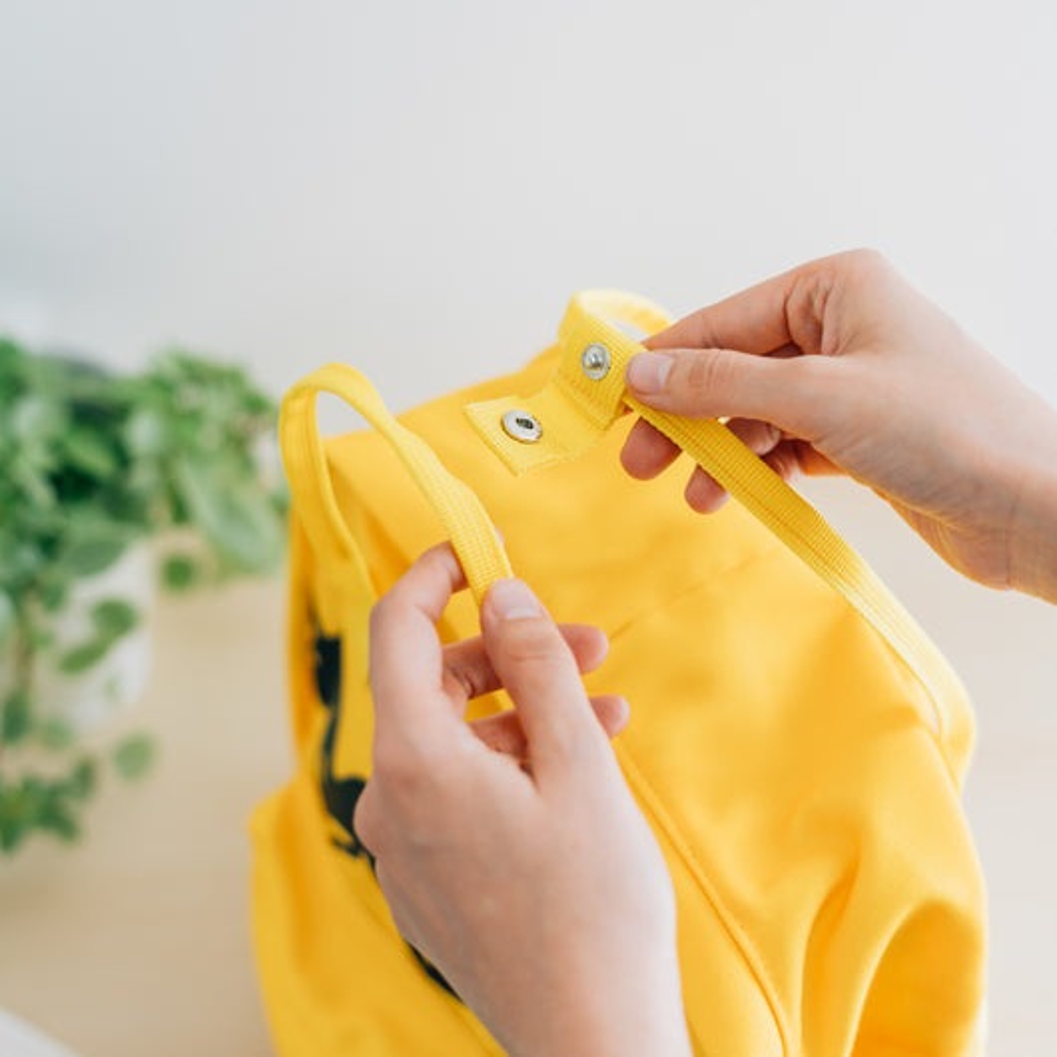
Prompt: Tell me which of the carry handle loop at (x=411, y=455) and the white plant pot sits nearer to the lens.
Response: the carry handle loop

